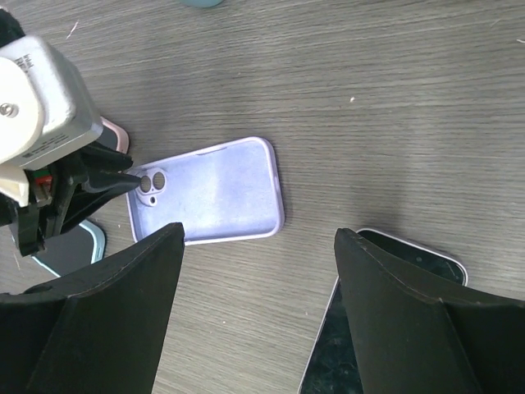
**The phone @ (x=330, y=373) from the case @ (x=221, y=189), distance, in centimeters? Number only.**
15.9

